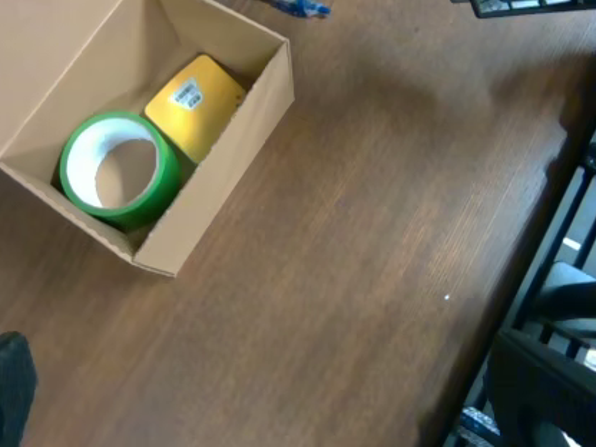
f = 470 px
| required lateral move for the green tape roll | left |
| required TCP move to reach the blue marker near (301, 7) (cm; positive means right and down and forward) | [+3.4, -3.3, +40.7] |
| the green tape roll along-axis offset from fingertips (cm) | 31.4 |
